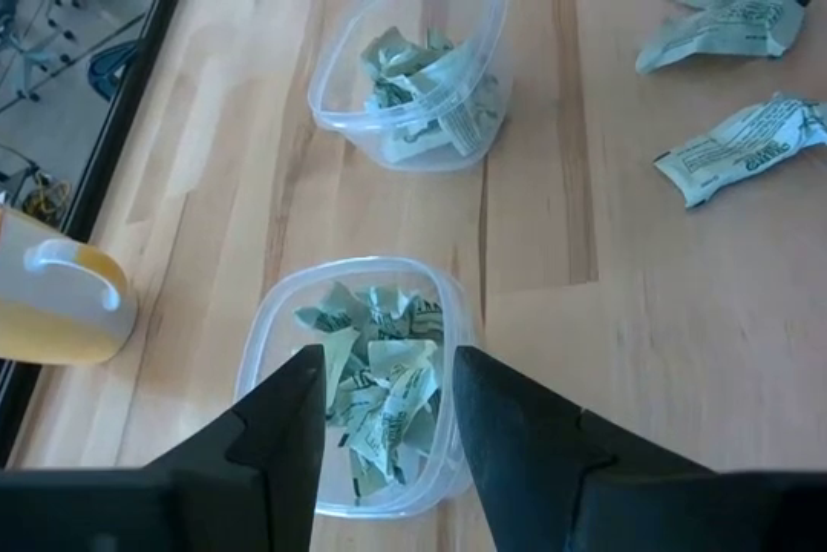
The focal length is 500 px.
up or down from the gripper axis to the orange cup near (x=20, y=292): down
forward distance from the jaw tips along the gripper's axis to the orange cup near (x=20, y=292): 15.8 centimetres
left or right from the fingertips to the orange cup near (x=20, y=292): left
